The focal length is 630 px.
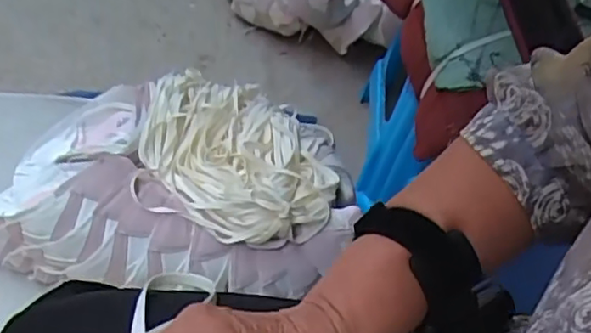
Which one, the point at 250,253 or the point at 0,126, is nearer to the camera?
the point at 250,253

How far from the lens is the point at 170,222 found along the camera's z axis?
2.357ft

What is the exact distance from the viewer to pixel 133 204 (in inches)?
28.40

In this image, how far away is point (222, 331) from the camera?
0.280 meters

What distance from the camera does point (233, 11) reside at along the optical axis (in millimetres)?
1255

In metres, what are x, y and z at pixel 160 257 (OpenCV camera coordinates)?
(-0.150, 0.102, 0.707)

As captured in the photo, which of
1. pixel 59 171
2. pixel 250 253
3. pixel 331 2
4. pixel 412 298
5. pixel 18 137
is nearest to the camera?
pixel 412 298

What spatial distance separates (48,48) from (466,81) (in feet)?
2.647

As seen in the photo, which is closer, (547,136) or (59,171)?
(547,136)

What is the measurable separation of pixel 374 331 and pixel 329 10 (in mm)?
863

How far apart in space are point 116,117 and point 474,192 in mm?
722

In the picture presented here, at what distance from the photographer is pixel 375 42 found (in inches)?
46.15

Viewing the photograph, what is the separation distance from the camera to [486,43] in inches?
29.70

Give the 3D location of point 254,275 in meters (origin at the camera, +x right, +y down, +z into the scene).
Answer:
(-0.046, 0.123, 0.712)

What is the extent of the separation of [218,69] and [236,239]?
0.528 m

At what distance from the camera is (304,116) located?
1.053 m

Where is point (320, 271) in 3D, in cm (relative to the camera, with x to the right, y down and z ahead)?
(2.9, 12.0, 72.5)

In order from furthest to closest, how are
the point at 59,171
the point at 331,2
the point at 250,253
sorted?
the point at 331,2 > the point at 59,171 > the point at 250,253

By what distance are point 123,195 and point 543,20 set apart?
1.961ft

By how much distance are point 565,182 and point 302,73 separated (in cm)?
84.8

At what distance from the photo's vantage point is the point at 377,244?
32.6cm

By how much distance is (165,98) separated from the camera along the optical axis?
0.835m
